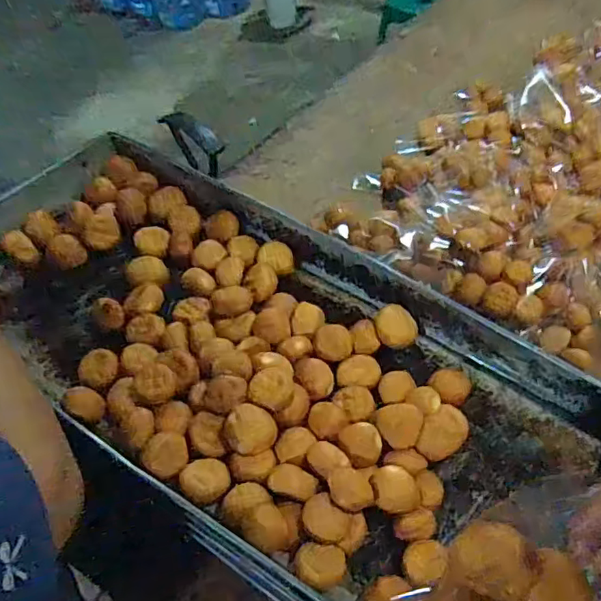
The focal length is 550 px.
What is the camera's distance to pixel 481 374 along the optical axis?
0.657 metres

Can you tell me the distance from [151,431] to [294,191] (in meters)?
0.720

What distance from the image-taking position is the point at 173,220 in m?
0.829

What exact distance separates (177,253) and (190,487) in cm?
35.6

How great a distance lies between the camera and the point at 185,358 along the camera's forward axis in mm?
657

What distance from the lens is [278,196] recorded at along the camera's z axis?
3.930 feet

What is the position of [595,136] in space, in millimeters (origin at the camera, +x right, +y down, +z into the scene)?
(549, -302, 1020)

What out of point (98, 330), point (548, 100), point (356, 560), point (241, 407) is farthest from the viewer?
point (548, 100)

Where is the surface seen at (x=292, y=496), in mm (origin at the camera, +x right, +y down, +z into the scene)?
(-8, 199, 537)

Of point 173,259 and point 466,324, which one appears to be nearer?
point 466,324

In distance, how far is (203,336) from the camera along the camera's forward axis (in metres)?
0.684

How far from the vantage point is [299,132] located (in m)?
1.343

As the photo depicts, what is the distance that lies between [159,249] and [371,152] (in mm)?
632

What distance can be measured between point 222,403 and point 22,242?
15.17 inches

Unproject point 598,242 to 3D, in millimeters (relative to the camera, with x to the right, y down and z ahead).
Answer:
(472, -91, 845)

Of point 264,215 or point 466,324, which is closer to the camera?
point 466,324

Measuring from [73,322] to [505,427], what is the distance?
0.563 meters

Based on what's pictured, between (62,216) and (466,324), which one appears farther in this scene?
(62,216)

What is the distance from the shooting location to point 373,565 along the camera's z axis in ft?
1.727

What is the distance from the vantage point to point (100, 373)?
67.1cm

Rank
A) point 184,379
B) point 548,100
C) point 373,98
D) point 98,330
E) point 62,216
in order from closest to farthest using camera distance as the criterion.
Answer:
point 184,379, point 98,330, point 62,216, point 548,100, point 373,98

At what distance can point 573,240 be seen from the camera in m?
0.845

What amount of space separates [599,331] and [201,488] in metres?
0.634
